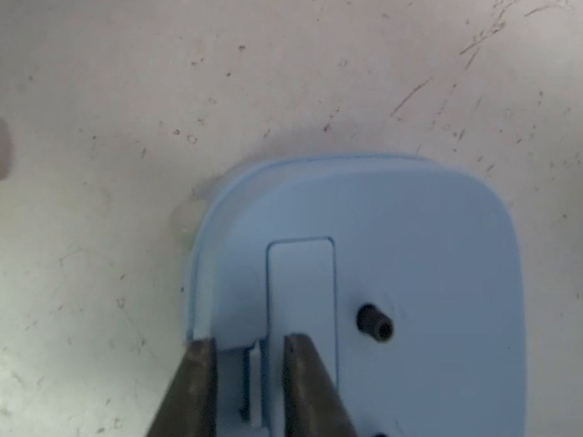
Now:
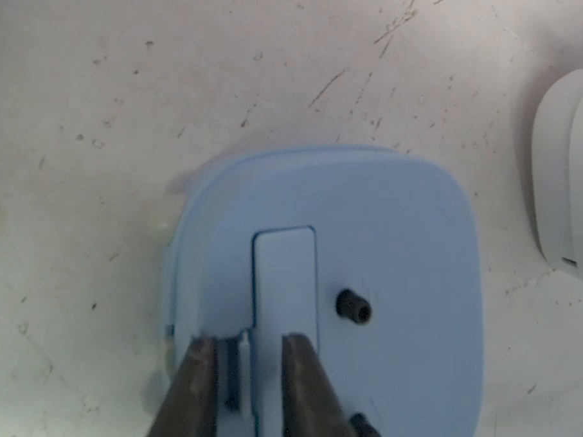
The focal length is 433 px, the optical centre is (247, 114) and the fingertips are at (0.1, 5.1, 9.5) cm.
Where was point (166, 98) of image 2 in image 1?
[255, 99]
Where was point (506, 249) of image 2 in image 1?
out of view
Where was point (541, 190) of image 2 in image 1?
out of view
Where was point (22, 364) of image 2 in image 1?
[119, 335]
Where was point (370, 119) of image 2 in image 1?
[453, 130]
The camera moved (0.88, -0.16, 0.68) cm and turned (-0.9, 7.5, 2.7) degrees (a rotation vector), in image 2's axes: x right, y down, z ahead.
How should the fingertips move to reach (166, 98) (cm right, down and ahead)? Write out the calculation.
Same point in image 1: (255, 99)
Lens distortion: small
Without the rotation = (255, 99) rotated by (0.9, -7.5, -2.7) degrees = (197, 93)
Parallax in x = 197 - 166 = 31 px
Pixels from centre = 197 - 247 = -50 px
Depth = (focal length × move right - pixels from centre × move ahead) / parallax = (433 × 0.88 - (-50) × 0.68) / 31 = (381.04 - (-34)) / 31 = 415.04 / 31 = 13.4 cm
Right of the camera = (x - centre x) × depth / focal length = (166 - 247) × 13.4 / 433 = -2.5 cm
Down from the camera = (y - centre y) × depth / focal length = (98 - 114) × 13.4 / 433 = -0.5 cm
Offset = (right, down, depth) - fingertips = (-2.5, -0.5, 13.4) - (0.1, 5.1, 9.5) = (-2.6, -5.6, 3.9) cm
Would the fingertips close on that exact spot? no
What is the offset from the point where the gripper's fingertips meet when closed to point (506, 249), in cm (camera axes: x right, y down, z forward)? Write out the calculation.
Same point in image 1: out of view, so can't triangulate
Depth by eye ≈ 18.9 cm
Right of the camera ≈ 11.3 cm
Down from the camera ≈ 5.5 cm
Offset = (right, down, depth) - fingertips = (11.3, 5.5, 18.9) - (0.1, 5.1, 9.5) = (11.2, 0.4, 9.4) cm
Would the fingertips close on that exact spot? no
